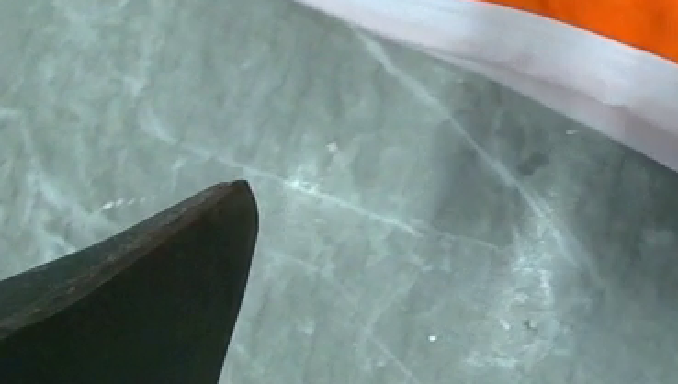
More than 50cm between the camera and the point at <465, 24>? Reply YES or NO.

NO

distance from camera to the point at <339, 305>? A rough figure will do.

26cm

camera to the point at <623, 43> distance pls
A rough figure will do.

19cm

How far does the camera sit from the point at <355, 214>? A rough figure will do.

25cm

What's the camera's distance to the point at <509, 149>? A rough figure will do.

23cm

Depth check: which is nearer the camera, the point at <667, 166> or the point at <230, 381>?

the point at <667, 166>

